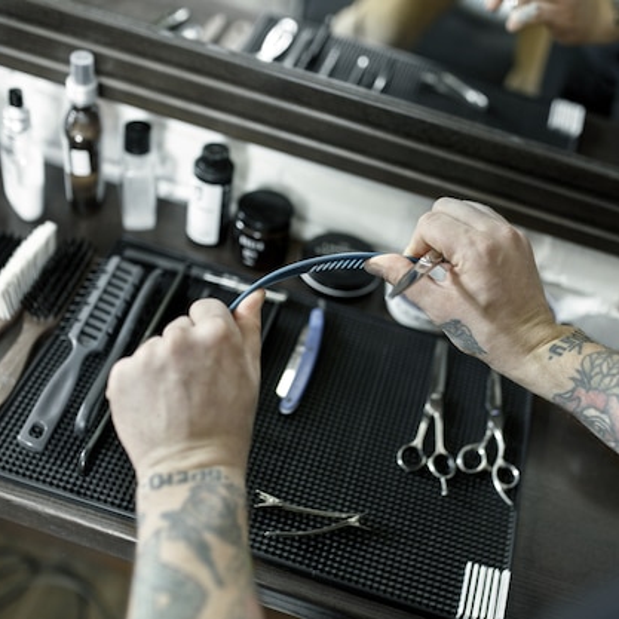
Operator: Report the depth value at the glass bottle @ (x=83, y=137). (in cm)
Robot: I'd estimate 117.8 centimetres.
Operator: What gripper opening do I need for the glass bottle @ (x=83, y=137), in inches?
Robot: Something like 1.3 inches.
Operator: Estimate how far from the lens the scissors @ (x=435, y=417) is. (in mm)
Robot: Estimated at 1133 millimetres.
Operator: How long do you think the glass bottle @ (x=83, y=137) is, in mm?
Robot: Around 148 millimetres long.
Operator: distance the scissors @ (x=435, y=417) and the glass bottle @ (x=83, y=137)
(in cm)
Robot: 40.1 centimetres or so.
